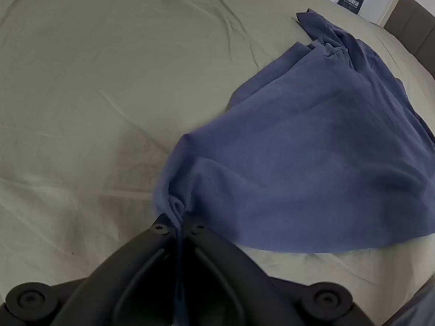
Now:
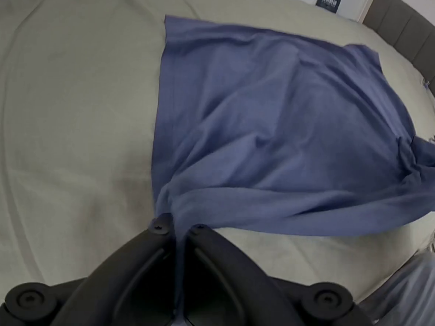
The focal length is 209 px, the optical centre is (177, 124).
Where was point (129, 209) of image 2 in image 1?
[116, 240]
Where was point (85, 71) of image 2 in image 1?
[79, 51]
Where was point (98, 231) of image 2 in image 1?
[74, 264]
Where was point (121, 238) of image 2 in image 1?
hidden
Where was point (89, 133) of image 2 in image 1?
[73, 129]
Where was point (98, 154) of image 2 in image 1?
[81, 159]
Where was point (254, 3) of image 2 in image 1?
out of view
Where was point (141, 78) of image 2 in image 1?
[147, 62]
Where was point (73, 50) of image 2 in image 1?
[69, 27]
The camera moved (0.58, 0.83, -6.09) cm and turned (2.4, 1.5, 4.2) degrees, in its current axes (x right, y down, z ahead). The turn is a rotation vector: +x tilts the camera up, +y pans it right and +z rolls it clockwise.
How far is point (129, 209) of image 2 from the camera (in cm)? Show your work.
Match in image 1: (116, 240)
Lens distortion: too large to triangulate
Depth by eye ≈ 18.2 cm
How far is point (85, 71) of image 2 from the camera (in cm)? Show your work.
Match in image 1: (79, 51)
Lens distortion: too large to triangulate
Depth by eye ≈ 29.4 cm
